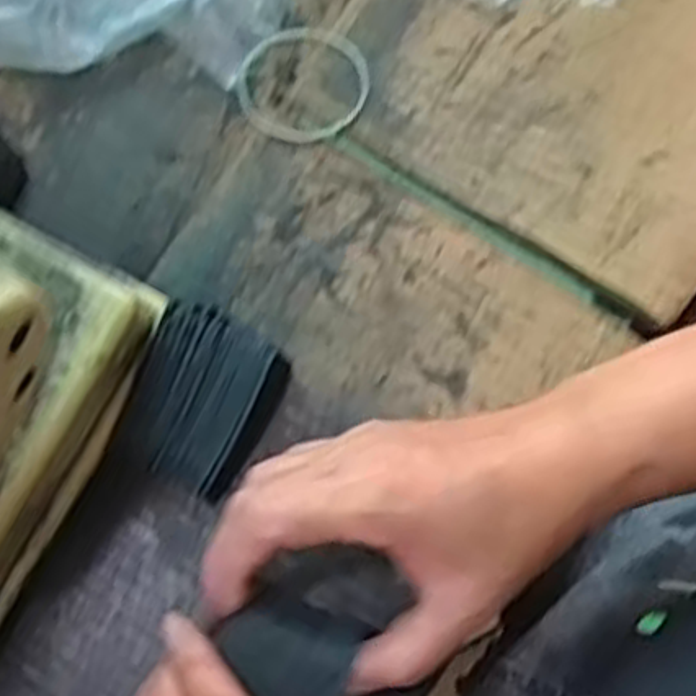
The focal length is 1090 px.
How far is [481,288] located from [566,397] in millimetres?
100

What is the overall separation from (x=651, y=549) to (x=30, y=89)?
1.094ft

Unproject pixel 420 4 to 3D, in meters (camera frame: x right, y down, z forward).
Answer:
(0.032, -0.155, 0.522)

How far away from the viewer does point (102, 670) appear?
43.2cm

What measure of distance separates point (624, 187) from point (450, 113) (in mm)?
82

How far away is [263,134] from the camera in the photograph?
494 mm

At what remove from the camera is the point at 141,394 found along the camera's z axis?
440mm

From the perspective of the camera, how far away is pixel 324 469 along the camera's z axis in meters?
0.371

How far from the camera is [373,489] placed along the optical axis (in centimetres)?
36.0

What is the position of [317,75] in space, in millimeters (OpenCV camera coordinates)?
(-15, -121, 504)

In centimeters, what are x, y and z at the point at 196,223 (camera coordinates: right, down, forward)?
(-6.7, -5.4, 48.2)

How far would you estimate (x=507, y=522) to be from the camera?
367 millimetres

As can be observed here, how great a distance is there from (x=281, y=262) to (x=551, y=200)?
118 millimetres

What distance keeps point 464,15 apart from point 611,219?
4.47 inches

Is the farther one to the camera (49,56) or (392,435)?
(49,56)

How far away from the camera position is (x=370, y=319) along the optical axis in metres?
0.478

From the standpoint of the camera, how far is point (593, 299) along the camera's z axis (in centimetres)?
48.9

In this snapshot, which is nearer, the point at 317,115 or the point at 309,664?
the point at 309,664

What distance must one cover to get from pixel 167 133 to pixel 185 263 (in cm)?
6.2

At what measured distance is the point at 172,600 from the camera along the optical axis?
1.485 feet
